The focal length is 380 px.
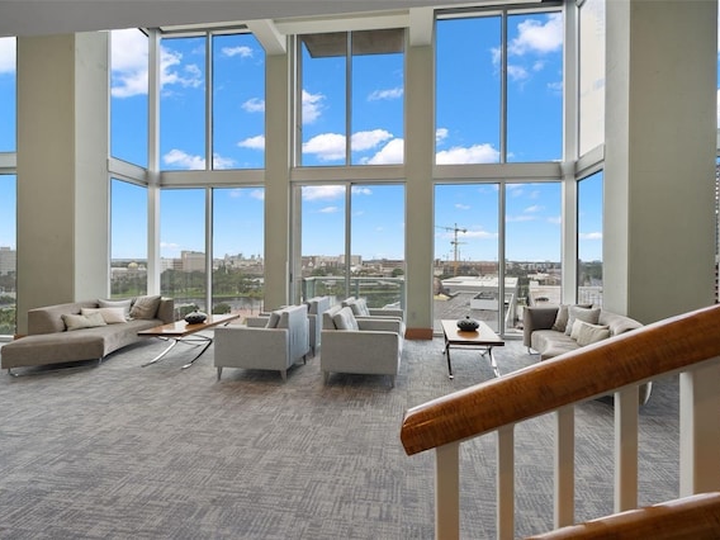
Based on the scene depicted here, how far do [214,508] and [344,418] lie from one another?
1288 mm

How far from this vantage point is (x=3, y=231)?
6133 millimetres

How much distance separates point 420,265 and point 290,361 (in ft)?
10.3

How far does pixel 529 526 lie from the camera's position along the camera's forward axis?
1.88 meters

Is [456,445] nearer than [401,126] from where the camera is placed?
Yes

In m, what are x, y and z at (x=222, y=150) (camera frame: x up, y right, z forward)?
(2.27, -2.60, 7.37)

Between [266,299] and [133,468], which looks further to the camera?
[266,299]

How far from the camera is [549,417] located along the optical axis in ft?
11.1

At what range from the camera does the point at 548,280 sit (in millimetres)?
6416

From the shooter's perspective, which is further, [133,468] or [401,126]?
[401,126]

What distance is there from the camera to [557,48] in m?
6.36

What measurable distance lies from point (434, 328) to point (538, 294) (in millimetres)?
1867

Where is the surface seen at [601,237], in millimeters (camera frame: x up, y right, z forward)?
(447, 3358, 5203)

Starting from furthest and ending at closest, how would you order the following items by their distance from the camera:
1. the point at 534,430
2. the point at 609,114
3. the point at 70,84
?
1. the point at 70,84
2. the point at 609,114
3. the point at 534,430

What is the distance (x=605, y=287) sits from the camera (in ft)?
16.1

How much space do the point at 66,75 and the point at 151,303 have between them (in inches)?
145

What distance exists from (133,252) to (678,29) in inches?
339

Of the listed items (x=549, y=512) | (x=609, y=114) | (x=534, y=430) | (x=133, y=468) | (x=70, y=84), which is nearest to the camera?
(x=549, y=512)

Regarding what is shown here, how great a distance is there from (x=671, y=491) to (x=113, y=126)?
844 cm

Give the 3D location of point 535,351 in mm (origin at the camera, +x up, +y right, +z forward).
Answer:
(-1188, 2555, 5473)

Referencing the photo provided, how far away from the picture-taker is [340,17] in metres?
6.27

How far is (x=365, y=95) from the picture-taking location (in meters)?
6.92

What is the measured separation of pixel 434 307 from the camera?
21.7 feet
